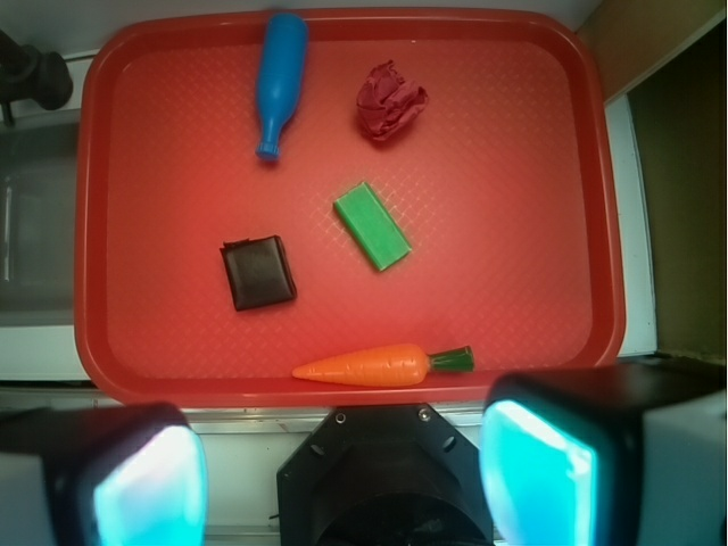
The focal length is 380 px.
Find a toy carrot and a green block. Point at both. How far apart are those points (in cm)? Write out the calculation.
Toy carrot: pixel (381, 365), depth ≈ 26.5 cm
Green block: pixel (372, 225), depth ≈ 28.3 cm
Difference across the image ≈ 10.1 cm
Depth difference = 28.3 - 26.5 = 1.8 cm
Straight-line distance = √(difference across the image² + depth difference²) = √(10.1² + 1.8²) = 10.3 cm
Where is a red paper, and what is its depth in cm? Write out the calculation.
Location: (391, 101)
Edges: (362, 129), (405, 80)
Span in pixels = √((405 - 362)² + (129 - 80)²) = 65 px
True span ≈ 4.9 cm
Distance = focal length × true span / span in pixels = 380 × 4.9 / 65 = 28.6 cm
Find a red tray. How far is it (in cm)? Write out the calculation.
Location: (511, 229)
Edges: (78, 212), (615, 202)
Span in pixels = √((615 - 78)² + (212 - 202)²) = 537 px
True span ≈ 41.5 cm
Distance = focal length × true span / span in pixels = 380 × 41.5 / 537 = 29.4 cm
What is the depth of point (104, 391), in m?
0.27
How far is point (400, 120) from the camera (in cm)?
28.0
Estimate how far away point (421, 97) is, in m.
0.28
